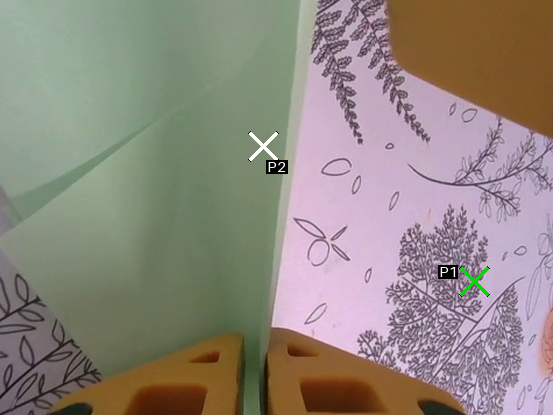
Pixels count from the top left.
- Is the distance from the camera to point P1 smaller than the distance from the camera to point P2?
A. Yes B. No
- B
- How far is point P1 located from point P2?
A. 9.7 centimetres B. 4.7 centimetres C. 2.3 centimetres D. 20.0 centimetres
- A
